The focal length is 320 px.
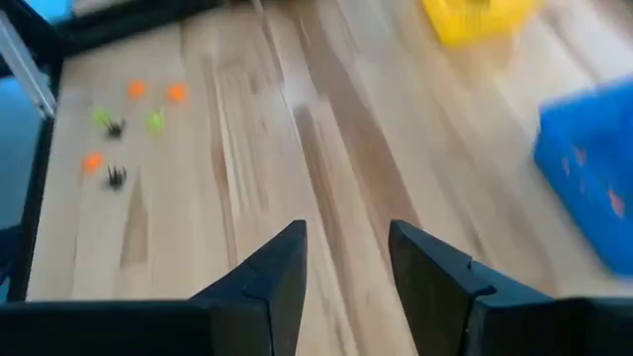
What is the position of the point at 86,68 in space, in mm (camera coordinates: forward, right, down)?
(470, -348, -162)

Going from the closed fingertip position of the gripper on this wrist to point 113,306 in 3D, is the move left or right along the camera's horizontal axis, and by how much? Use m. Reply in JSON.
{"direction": "left", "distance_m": 0.034}

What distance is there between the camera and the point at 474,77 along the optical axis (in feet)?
1.173

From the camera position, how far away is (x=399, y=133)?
34.3 cm

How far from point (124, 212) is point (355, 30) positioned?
35.6cm

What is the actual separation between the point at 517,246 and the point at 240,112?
1.058 ft

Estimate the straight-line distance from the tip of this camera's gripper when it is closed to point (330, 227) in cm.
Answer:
20.4

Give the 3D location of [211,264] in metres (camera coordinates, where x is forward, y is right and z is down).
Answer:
(0.314, -0.109, 0.084)

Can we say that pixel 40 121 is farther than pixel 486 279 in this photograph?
Yes

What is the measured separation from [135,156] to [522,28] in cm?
48.5

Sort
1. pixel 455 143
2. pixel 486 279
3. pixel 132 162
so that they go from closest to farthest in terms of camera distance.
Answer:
pixel 486 279, pixel 455 143, pixel 132 162

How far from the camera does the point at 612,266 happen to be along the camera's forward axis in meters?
0.253

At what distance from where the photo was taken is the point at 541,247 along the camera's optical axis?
27.4 centimetres

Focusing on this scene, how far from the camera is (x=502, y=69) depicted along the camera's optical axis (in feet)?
1.167

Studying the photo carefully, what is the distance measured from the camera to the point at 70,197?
1.230 ft

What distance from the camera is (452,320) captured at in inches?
2.60

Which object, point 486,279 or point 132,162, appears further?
point 132,162

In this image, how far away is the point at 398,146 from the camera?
336mm

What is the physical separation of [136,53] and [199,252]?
329 mm

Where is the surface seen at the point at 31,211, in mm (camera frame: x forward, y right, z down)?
(375, -343, 38)

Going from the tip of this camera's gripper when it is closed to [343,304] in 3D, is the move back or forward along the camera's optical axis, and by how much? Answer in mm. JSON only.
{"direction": "forward", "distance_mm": 171}

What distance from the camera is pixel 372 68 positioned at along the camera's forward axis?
15.19 inches

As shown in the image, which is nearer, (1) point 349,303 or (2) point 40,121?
(1) point 349,303

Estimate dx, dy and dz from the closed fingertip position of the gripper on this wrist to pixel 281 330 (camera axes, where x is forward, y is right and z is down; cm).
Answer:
(-4.1, -1.9, 1.4)

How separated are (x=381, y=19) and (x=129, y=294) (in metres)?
0.431

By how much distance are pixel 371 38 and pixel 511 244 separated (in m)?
0.288

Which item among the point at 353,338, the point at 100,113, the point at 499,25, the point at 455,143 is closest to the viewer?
the point at 353,338
